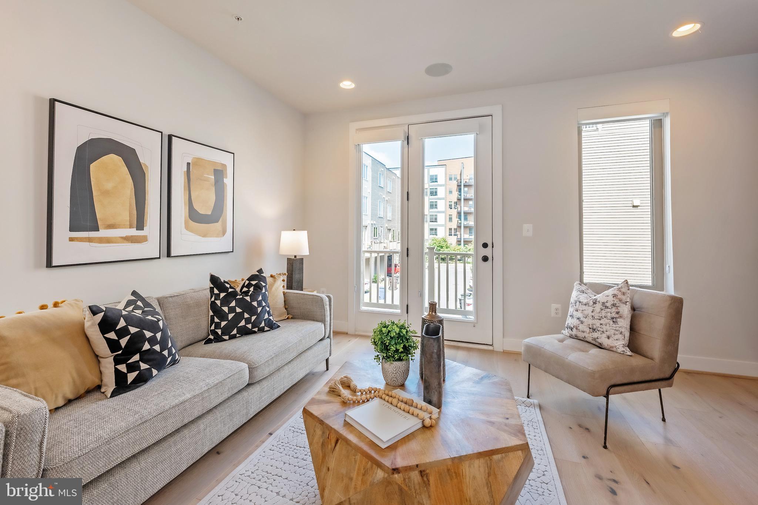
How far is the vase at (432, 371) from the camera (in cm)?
141.0
